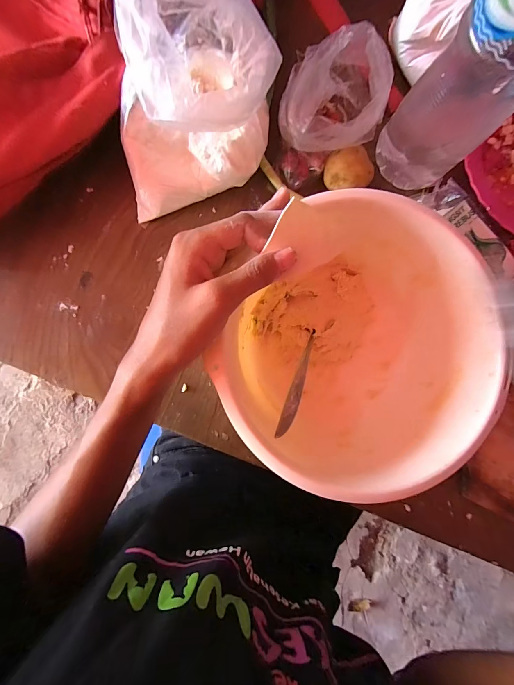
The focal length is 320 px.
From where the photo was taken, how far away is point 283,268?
0.21 metres

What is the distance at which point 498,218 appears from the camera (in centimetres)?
36.0

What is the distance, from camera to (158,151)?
12.07 inches

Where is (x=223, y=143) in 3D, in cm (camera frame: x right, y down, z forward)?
(-3.1, -18.0, 29.2)

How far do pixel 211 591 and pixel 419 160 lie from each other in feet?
1.43

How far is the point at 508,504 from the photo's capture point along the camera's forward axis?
35.0 centimetres

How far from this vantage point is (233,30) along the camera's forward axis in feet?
0.80

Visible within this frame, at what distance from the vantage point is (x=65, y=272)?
32.7 cm

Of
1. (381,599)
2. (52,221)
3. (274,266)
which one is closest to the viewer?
(274,266)

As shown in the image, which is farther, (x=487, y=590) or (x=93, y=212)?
(x=487, y=590)

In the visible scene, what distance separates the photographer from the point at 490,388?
10.70 inches

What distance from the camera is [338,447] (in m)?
0.30

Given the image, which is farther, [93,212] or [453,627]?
[453,627]

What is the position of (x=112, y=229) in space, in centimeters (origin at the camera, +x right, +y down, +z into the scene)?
(-15.2, -11.9, 33.8)

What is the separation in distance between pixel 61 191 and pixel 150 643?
37.9 centimetres

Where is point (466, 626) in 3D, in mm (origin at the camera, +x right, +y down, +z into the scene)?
(746, 1014, 1150)

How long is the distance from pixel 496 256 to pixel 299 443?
283 mm

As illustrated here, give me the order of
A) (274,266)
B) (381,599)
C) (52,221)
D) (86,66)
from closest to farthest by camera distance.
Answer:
1. (274,266)
2. (86,66)
3. (52,221)
4. (381,599)

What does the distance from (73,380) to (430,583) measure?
1.40 metres

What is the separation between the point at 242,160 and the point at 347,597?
4.372 ft

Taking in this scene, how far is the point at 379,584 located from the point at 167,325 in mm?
1326

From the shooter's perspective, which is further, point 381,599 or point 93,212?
point 381,599

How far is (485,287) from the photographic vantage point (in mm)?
273
